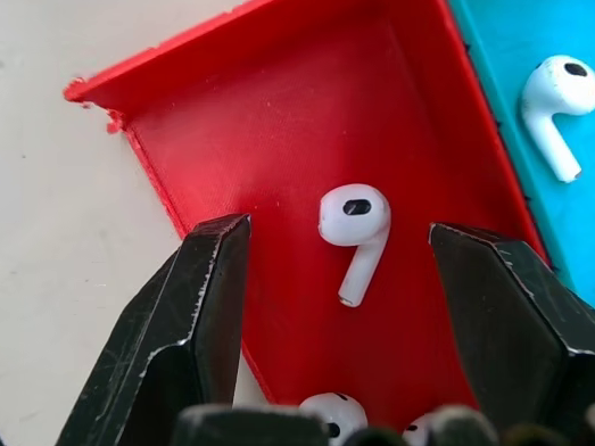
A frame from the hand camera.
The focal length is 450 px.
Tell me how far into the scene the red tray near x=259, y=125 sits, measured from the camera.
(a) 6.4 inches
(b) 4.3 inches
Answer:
b
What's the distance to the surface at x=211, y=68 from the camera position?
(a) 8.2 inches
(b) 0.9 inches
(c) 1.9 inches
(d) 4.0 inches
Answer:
d
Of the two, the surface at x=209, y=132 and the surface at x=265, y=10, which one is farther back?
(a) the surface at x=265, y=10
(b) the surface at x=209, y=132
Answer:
b
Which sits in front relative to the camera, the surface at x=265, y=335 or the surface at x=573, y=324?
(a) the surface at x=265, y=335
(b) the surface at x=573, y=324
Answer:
b
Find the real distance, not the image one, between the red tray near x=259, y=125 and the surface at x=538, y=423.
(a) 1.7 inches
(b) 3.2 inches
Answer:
b
